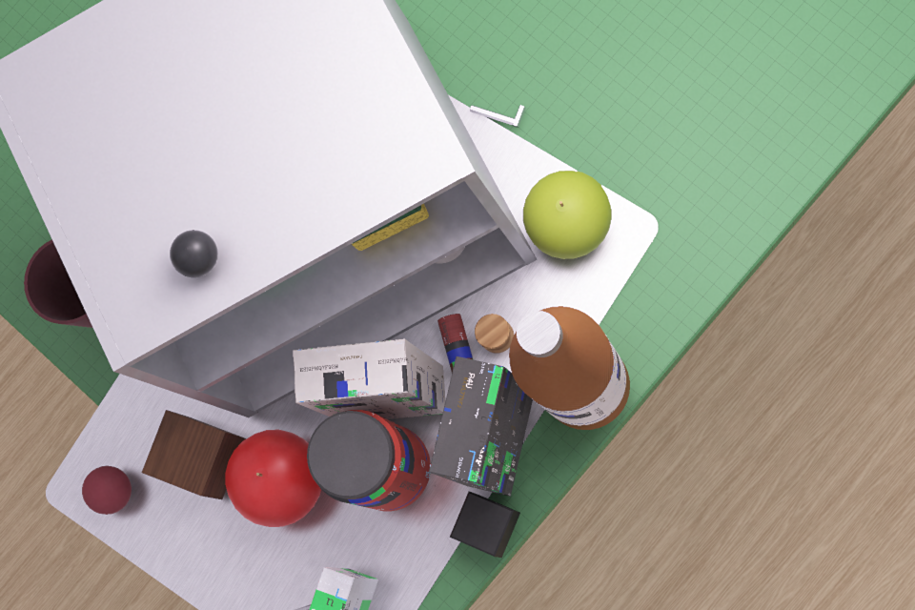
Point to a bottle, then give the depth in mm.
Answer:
(569, 367), 1232 mm

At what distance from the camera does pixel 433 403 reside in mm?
1420

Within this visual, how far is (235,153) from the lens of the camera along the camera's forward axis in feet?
3.978

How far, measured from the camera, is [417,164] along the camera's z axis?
118.6 centimetres

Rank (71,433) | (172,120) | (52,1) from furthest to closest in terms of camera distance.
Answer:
(71,433) > (52,1) > (172,120)

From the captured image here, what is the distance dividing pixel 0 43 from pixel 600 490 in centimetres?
112.0

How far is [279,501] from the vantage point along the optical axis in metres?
1.419

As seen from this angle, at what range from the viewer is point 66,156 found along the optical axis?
123.6 cm

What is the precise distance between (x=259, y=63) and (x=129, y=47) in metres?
0.101

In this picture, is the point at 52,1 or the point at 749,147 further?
the point at 52,1

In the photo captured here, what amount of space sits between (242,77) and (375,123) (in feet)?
0.346

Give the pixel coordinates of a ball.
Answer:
(106,490)

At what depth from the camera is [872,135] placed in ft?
7.875

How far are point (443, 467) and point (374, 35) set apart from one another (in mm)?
332

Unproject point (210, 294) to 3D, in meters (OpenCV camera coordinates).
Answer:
(-0.174, -0.008, 1.198)

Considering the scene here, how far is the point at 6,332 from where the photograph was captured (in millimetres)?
2591

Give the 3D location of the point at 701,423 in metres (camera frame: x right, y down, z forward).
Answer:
(0.341, 0.166, 2.376)

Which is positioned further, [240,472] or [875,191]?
[875,191]

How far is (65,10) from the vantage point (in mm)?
1612
